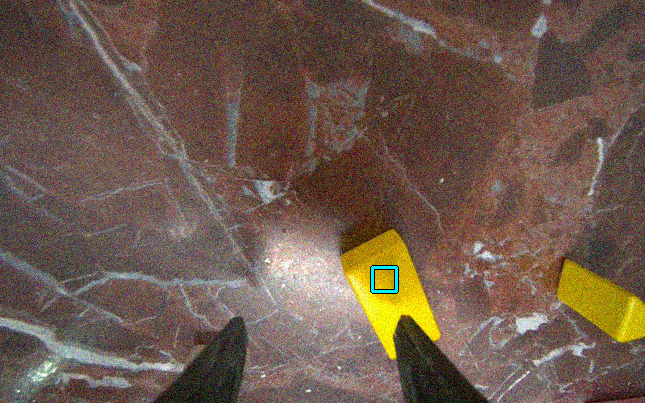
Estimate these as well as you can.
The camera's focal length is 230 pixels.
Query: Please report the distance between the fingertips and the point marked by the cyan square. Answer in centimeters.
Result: about 3.3 centimeters
